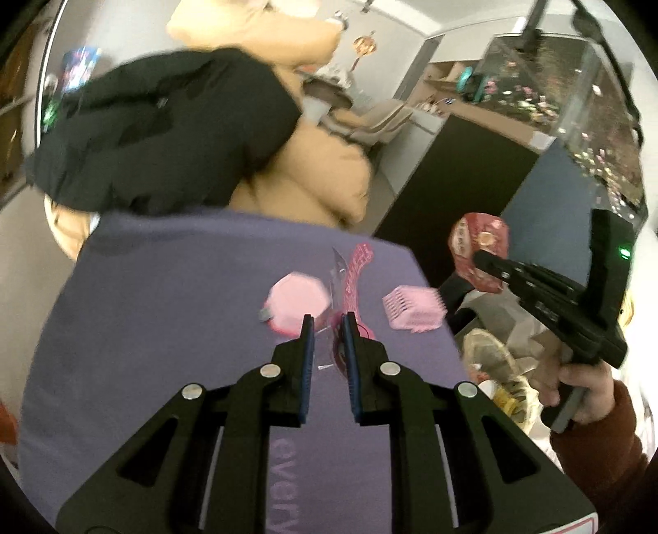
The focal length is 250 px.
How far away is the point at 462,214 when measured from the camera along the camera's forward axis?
0.537m

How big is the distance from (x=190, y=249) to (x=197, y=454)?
295 millimetres

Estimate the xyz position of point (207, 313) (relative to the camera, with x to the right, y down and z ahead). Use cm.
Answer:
(-12.5, 5.4, 24.2)

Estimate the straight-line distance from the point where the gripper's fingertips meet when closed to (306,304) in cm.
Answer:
13.1

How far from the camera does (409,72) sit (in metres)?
2.934

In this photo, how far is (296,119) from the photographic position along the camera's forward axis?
584mm

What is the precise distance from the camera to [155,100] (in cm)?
37.4

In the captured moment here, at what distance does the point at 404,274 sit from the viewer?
429 mm

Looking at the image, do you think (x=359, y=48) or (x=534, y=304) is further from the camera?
(x=359, y=48)

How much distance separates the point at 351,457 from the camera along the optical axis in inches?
7.06

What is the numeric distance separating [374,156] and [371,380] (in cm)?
319.9

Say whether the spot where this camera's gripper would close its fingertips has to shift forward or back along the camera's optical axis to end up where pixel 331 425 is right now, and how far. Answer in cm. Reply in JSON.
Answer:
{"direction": "forward", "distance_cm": 6.9}

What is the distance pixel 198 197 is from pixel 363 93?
237.4 cm

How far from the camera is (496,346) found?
40.5 cm

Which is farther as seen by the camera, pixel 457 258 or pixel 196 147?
pixel 196 147

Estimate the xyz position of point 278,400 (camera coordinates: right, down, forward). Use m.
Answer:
(-0.014, 0.041, 0.066)

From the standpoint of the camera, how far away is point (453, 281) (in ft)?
1.721

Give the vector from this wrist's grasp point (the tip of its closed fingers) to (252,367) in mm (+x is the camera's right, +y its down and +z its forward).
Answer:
(-71, 66, 88)

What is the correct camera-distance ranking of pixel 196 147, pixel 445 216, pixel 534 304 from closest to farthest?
pixel 534 304
pixel 196 147
pixel 445 216

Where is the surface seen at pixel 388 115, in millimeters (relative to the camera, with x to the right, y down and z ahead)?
(531, -1256, 1847)

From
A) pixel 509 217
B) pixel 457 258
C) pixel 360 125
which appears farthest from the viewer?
pixel 360 125

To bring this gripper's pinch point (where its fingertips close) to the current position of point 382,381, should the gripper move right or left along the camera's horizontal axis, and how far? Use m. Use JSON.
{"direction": "right", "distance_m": 0.018}

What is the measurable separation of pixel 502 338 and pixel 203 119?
78.7 cm

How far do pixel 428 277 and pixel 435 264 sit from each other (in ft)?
0.118

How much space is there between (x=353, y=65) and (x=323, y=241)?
4.127 meters

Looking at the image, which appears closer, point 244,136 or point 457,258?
point 457,258

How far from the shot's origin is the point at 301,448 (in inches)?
6.85
